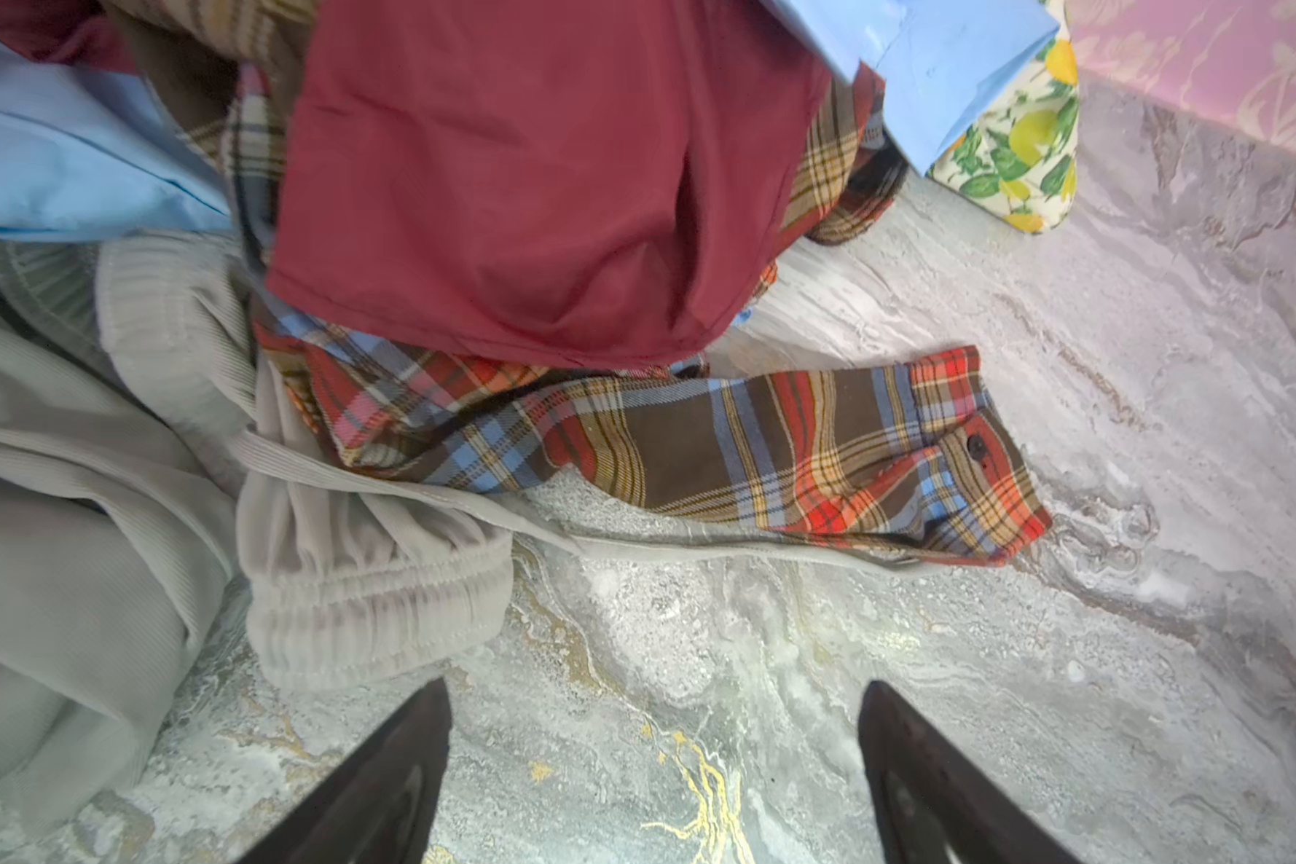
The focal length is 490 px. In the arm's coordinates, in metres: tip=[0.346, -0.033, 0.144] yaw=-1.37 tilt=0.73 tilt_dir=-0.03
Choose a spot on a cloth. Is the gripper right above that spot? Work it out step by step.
Cloth: pixel (94, 514)
Spot straight below the gripper: (589, 624)
Gap right in the picture ≈ -0.165 m
Gap up in the picture ≈ 0.040 m
Picture right, in the arm's axes = (cos(yaw), sin(yaw)) = (cos(-1.37), sin(-1.37)) = (0.199, -0.980)
Picture up, in the arm's axes = (-sin(yaw), cos(yaw)) = (0.980, 0.199)
Move = gap right * picture right + gap up * picture up = -0.165 * (0.199, -0.980) + 0.040 * (0.980, 0.199) = (0.006, 0.170) m
Target = tip + move = (0.346, -0.033) + (0.006, 0.170) = (0.352, 0.137) m
Distance to move = sqrt(0.006^2 + 0.170^2) = 0.170 m
Lined up (within 0.02 m)? 0.170 >= 0.02, so no
